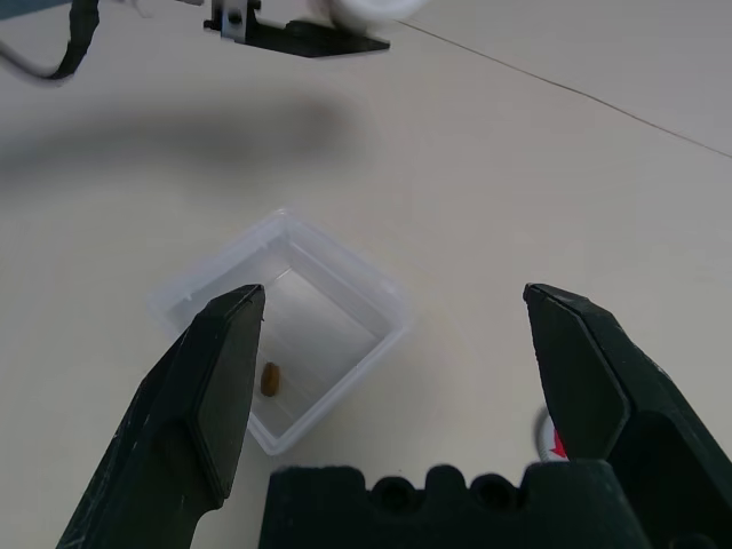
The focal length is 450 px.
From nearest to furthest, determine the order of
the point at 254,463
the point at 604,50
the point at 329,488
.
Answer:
the point at 329,488, the point at 254,463, the point at 604,50

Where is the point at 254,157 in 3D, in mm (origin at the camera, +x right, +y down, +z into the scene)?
(-90, -102, 392)

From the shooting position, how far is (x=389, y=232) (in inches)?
12.88

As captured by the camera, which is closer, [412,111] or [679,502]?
[679,502]

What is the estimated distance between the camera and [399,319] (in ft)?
0.89

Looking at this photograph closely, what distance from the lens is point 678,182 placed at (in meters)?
0.35

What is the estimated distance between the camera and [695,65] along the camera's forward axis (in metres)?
0.48

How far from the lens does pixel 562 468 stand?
0.201 feet

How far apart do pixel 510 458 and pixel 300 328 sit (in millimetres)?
136

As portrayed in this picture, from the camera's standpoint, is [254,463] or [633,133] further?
[633,133]

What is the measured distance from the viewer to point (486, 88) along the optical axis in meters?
0.47

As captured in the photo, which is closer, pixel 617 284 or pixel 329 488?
pixel 329 488

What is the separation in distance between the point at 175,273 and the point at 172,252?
0.89 inches

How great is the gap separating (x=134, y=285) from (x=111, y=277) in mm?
20

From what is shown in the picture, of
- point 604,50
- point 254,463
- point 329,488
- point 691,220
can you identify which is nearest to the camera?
point 329,488

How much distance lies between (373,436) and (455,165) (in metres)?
0.24

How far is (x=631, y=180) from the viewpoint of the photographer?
359 millimetres

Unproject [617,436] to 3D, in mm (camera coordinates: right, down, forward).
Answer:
(45, 28, 77)

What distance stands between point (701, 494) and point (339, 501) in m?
0.05

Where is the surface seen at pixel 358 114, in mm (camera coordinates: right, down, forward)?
(0, -155, 436)

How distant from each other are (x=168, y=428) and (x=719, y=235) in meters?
0.38

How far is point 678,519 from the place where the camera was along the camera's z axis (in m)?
0.07

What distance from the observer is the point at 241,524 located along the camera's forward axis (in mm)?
207
